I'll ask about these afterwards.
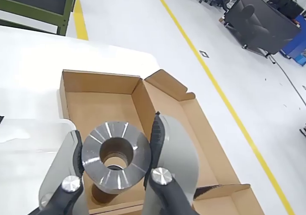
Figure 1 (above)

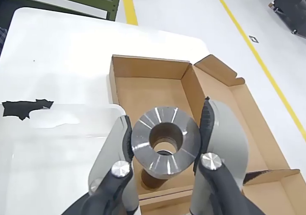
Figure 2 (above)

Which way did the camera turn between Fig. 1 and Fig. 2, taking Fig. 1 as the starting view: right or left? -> left
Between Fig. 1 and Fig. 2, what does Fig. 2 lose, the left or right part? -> right
